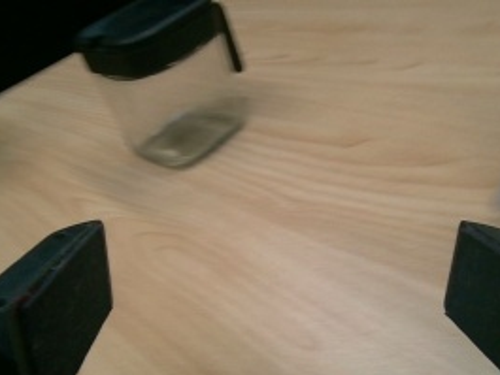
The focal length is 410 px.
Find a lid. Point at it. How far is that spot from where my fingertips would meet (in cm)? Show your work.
Where the fingertips would meet: at (277, 249), depth ~ 11.2 cm
Lid: at (133, 44), depth ~ 21.7 cm
Forward = object depth - fingertip depth = 21.7 - 11.2 = 10.5 cm
Right of the fingertips ~ -6.8 cm
Down from the fingertips ~ -10.3 cm
Distance = sqrt(forward**2 + right**2 + down**2) = sqrt(10.5**2 + (-6.8)**2 + (-10.3)**2) = 16.2 cm
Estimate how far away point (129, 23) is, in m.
0.231
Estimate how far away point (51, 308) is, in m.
0.072
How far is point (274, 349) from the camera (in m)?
0.158
